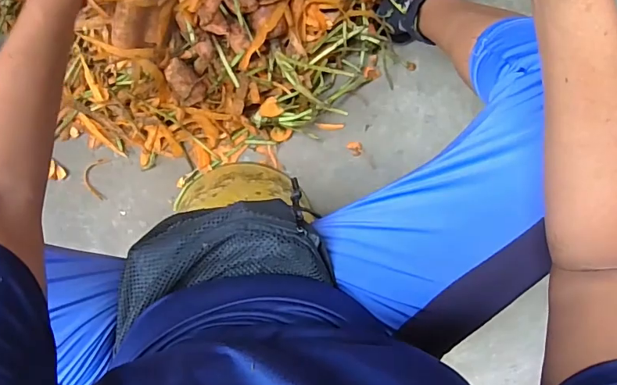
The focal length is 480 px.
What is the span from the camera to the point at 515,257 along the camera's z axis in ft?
1.168

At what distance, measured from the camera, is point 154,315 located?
371mm

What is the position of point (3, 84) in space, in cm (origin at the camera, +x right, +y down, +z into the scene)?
(-20.4, -7.7, 27.3)

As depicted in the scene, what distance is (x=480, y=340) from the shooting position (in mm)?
1114

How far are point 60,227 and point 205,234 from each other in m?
0.560

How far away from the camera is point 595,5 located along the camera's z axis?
18.2cm

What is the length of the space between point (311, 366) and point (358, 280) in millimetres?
180

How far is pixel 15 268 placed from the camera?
0.215 meters

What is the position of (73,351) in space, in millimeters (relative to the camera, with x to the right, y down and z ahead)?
(-202, 141, 370)

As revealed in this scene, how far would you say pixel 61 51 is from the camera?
325mm

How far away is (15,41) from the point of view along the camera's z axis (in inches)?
11.57

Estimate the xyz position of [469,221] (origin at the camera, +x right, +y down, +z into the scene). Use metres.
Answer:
(0.124, 0.021, 0.354)

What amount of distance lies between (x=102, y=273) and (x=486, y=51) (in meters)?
0.426

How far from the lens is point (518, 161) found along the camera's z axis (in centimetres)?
32.3

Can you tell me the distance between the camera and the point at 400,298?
39.7 cm
